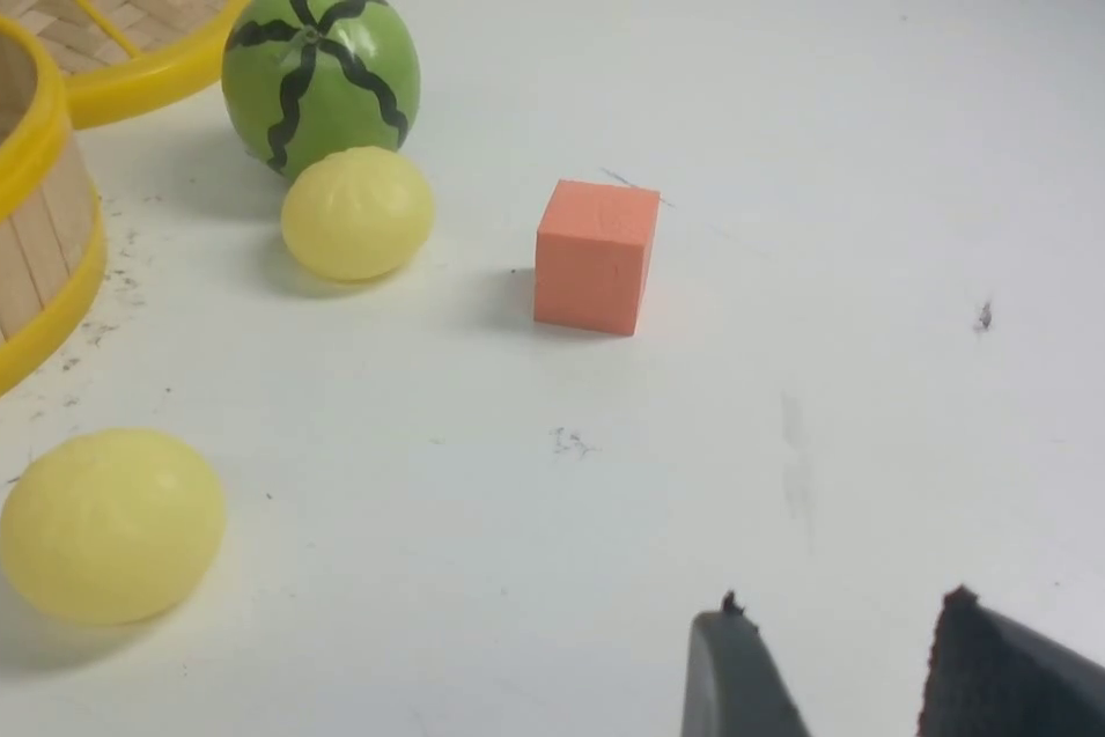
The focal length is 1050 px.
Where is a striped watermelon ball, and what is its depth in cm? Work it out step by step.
Position in the image: (318, 53)
Edge pixels: (222, 89), (419, 89)
Size in pixels = 419 - 222 = 197 px
Actual size ~ 7.2 cm
Depth = focal length * actual size / size in pixels = 1050 * 7.2 / 197 = 38.4 cm
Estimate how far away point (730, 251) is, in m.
0.375
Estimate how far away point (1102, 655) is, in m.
0.250
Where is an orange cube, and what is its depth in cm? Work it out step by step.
Position in the image: (596, 233)
Edge pixels: (580, 327), (604, 183)
Size in pixels = sqrt((604 - 580)**2 + (327 - 183)**2) = 146 px
Actual size ~ 4.6 cm
Depth = focal length * actual size / size in pixels = 1050 * 4.6 / 146 = 33.1 cm
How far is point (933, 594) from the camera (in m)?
0.264
